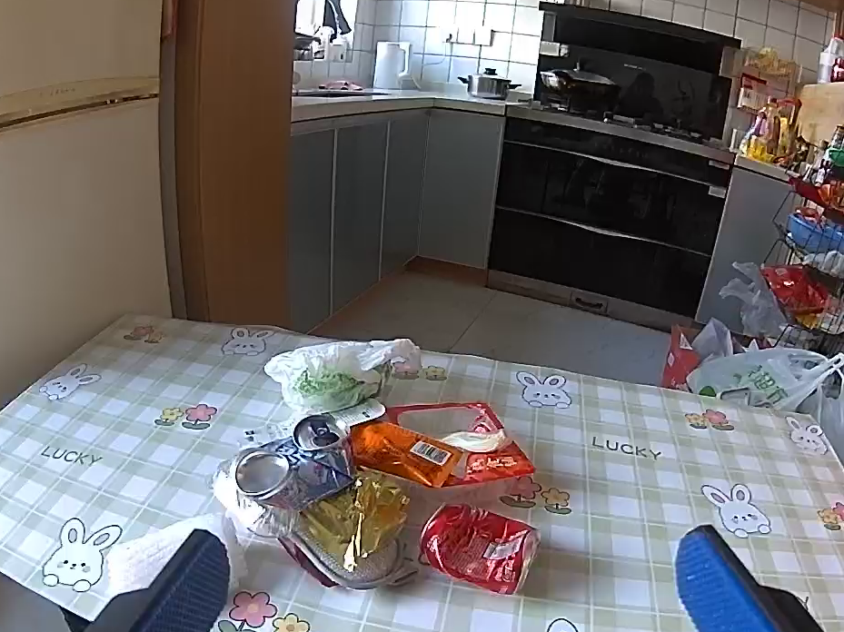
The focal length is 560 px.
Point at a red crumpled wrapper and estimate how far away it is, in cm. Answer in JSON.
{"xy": [480, 546], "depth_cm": 49.2}
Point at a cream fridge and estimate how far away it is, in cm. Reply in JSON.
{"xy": [35, 70], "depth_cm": 55.8}
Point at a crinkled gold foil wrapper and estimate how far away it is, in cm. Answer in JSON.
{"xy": [362, 519], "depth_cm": 47.6}
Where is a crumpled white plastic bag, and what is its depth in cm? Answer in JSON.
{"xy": [339, 373], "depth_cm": 61.2}
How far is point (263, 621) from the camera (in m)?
0.427
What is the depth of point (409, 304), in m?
2.147
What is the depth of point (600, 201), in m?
2.087
